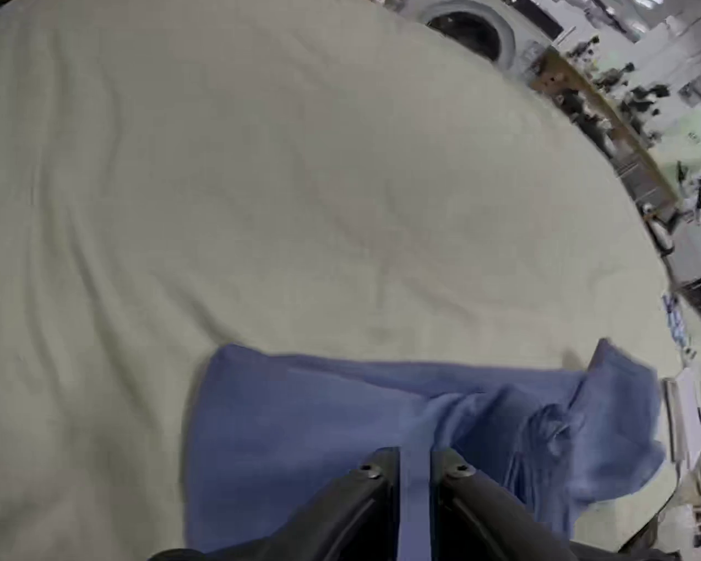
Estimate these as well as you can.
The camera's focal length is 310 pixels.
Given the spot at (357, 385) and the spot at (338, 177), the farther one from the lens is the spot at (338, 177).
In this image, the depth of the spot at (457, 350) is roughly 199 millimetres.
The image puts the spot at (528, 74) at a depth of 1062 millimetres.
